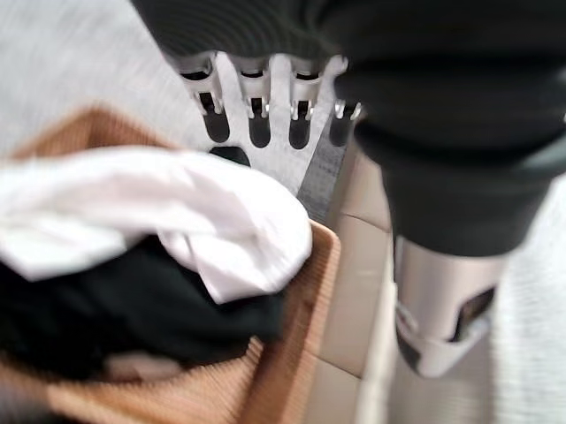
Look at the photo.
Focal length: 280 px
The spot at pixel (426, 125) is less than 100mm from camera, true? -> yep
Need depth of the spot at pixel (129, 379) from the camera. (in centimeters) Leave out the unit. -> 22.7
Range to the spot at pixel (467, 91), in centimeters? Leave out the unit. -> 4.4
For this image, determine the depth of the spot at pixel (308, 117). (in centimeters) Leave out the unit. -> 16.8
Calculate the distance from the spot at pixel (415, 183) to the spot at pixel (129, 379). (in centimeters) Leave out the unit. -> 26.6
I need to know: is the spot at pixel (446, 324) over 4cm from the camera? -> yep
